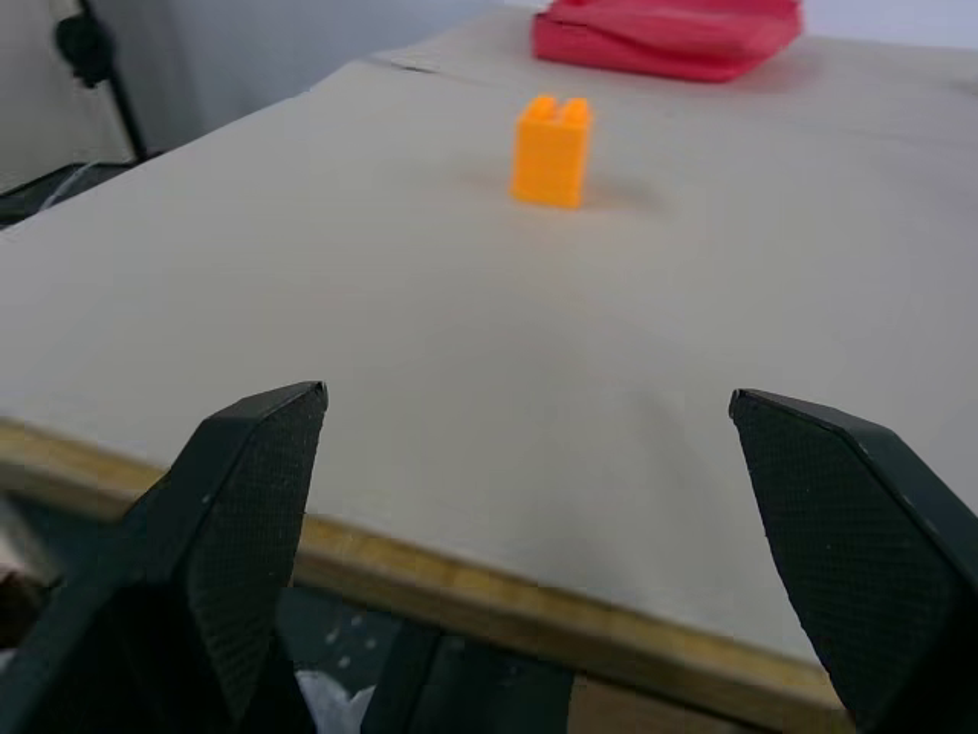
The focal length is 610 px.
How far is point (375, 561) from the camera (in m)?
0.131
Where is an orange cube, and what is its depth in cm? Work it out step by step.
Position in the image: (550, 149)
Endpoints: (545, 205), (555, 98)
Size in pixels = √((555 − 545)² + (205 − 98)²) = 107 px
Physical size ≈ 4.7 cm
Depth = focal length × physical size / size in pixels = 610 × 4.7 / 107 = 26.8 cm
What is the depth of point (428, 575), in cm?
12.9
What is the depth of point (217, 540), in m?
0.062
